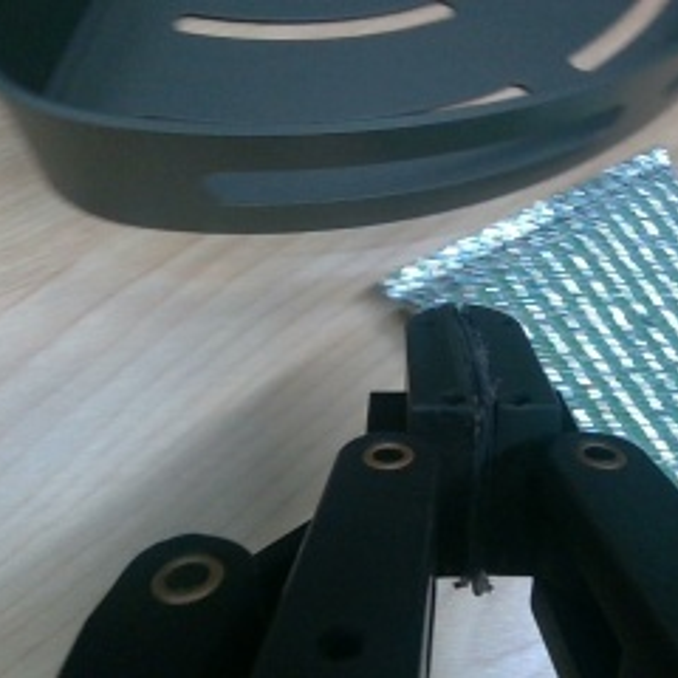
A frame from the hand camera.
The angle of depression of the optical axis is 69 deg.
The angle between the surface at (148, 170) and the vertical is 1 deg.
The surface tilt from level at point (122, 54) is 2 deg.
